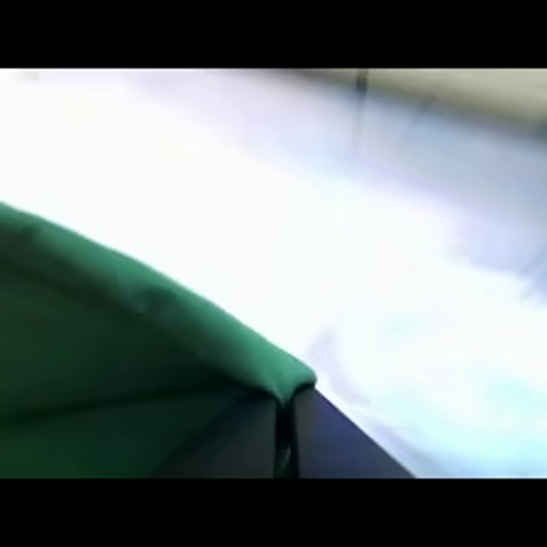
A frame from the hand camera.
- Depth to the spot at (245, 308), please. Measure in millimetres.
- Its depth is about 525 millimetres.
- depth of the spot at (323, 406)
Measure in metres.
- The spot at (323, 406) sits about 0.138 metres away.
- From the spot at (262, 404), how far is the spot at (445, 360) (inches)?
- Somewhere around 15.8 inches.
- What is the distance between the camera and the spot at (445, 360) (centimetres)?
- Roughly 49.7 centimetres from the viewpoint.
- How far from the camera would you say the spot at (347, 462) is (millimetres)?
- 108 millimetres.
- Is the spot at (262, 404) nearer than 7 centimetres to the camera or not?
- No.
